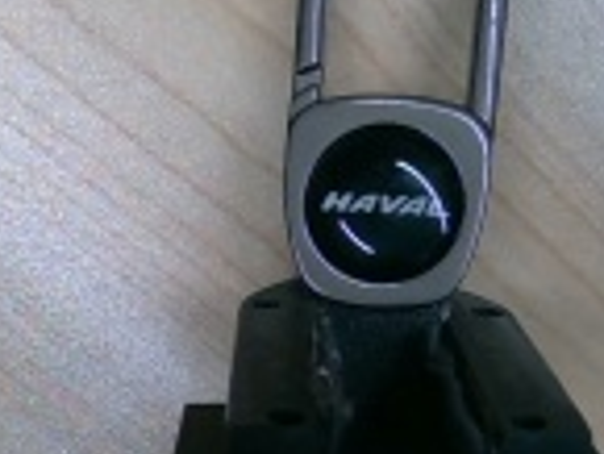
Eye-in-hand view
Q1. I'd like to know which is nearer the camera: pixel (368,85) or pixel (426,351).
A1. Pixel (426,351)

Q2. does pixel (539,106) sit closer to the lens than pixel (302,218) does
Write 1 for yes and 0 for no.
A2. 0

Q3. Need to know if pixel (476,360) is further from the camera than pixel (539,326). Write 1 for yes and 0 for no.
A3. 0

